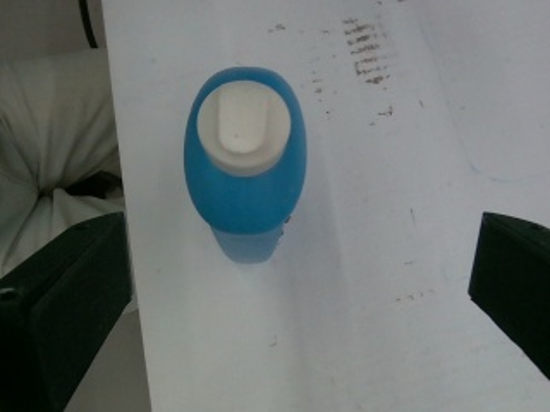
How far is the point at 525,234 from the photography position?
0.081 metres

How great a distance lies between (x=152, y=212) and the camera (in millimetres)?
312

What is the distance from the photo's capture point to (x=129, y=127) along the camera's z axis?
12.89 inches

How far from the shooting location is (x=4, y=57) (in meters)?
1.005

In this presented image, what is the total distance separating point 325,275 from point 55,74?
41.7cm

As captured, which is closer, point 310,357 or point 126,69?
point 310,357

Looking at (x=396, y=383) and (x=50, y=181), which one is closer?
(x=396, y=383)

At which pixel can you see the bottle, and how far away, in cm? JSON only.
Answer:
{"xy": [246, 184], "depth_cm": 14.3}

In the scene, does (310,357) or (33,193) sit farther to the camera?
(33,193)

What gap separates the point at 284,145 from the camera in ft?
0.433

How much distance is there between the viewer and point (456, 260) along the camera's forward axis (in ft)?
1.035

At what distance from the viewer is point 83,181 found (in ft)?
1.768

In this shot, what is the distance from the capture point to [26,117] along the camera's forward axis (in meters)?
0.448

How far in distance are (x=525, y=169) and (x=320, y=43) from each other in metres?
0.218

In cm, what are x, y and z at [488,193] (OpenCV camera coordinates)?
(18.7, -1.1, 33.0)

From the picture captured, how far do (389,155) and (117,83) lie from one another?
0.254m

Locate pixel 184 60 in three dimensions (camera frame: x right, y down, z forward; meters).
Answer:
(-0.084, -0.135, 0.344)

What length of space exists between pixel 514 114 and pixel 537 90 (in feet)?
0.117
